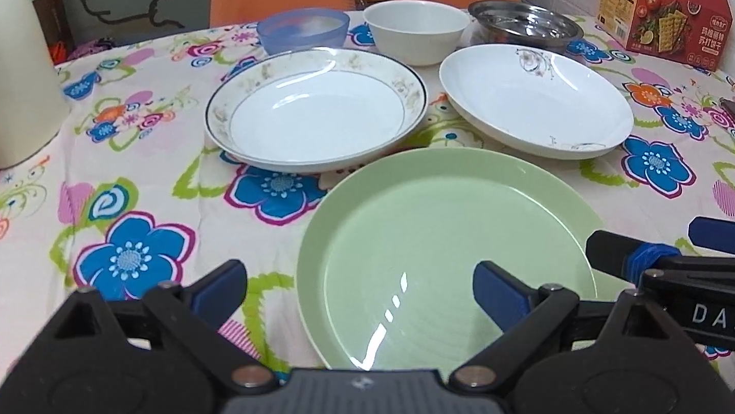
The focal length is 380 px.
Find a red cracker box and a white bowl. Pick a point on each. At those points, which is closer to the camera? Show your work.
Red cracker box: at (662, 8), depth ≈ 40.6 cm
White bowl: at (420, 38), depth ≈ 34.5 cm
Compare the depths: 34.5 < 40.6
Answer: white bowl
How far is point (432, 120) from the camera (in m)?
0.315
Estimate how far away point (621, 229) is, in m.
0.218
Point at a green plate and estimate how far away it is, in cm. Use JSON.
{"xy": [395, 242], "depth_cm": 21.8}
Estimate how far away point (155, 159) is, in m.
0.280
